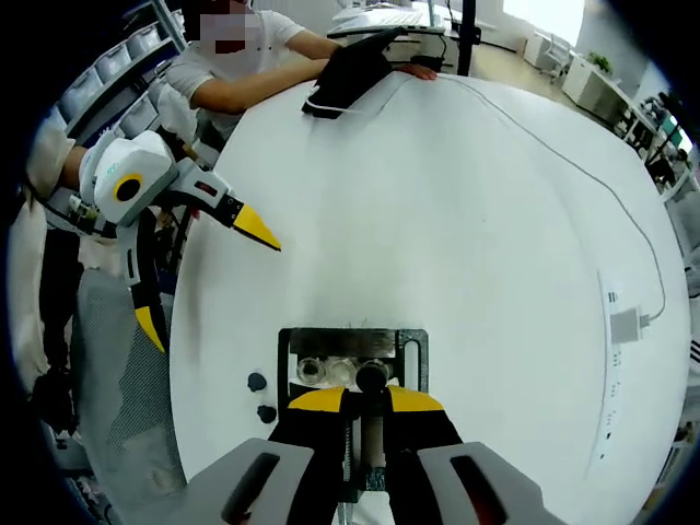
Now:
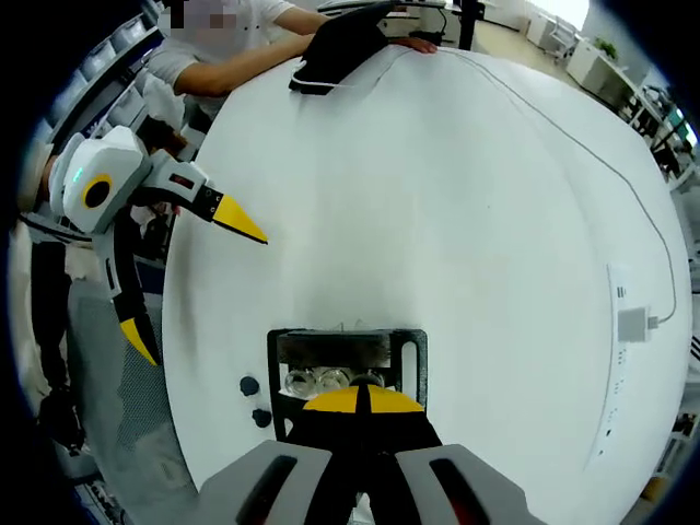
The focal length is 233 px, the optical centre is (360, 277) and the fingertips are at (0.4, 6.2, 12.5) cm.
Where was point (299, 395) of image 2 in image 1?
[309, 383]
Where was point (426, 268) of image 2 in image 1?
[424, 274]
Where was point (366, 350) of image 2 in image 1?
[373, 341]
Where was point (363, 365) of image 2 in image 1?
[370, 355]
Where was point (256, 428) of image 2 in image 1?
[260, 424]
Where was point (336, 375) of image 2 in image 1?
[345, 364]
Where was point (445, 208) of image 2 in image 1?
[442, 221]
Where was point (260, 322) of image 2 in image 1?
[269, 322]
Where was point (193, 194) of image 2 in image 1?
[216, 200]
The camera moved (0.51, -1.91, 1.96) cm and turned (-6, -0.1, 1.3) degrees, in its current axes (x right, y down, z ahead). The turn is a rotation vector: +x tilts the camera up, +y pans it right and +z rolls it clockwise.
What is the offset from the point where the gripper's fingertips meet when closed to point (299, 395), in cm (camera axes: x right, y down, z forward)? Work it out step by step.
In image 1: (309, 383)
Lens distortion: too large to triangulate
Estimated depth ≈ 13.8 cm
Right of the camera ≈ -4.1 cm
Down from the camera ≈ 7.9 cm
Offset = (right, down, depth) − fingertips = (-4.1, 7.9, 13.8) − (0.4, 6.2, 12.5) = (-4.5, 1.7, 1.3) cm
Is that point where the fingertips would close? maybe
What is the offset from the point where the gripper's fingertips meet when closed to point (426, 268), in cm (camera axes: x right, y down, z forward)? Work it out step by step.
In image 1: (424, 274)
Lens distortion: small
With the camera's turn undone = (424, 274) rotated by (6, 0.1, -1.3) degrees = (425, 248)
Shift in y = 248 − 268 = -20 px
Pixels from centre = 248 − 277 = -29 px
Depth = (focal length × move down − pixels from centre × move ahead) ÷ shift = (233 × (-1.91) − (-29) × 1.96) ÷ (-20) = (-445.03 − (-56.84)) ÷ (-20) = -388.19 ÷ (-20) = 19.4 cm
Right of the camera = (x − centre x) × depth ÷ focal length = (426 − 360) × 19.4 ÷ 233 = 5.5 cm
Down from the camera = (y − centre y) × depth ÷ focal length = (268 − 277) × 19.4 ÷ 233 = -0.7 cm
Offset = (right, down, depth) − fingertips = (5.5, -0.7, 19.4) − (0.4, 6.2, 12.5) = (5.1, -6.9, 6.9) cm
Is that point where the fingertips would close? no
